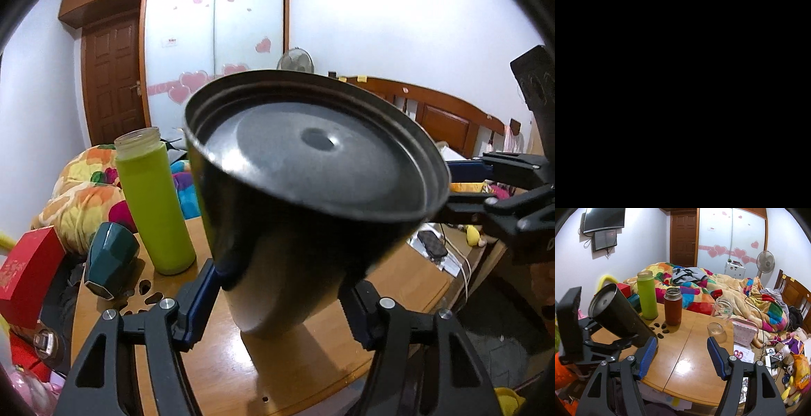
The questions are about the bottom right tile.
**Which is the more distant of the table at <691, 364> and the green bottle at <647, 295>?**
It would be the green bottle.

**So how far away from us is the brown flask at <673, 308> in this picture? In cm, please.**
31.3 cm or so.

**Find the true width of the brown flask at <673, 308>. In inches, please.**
2.3 in, roughly.

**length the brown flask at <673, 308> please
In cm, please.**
About 13.7 cm, I think.

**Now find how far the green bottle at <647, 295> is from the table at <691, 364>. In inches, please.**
About 10.1 in apart.

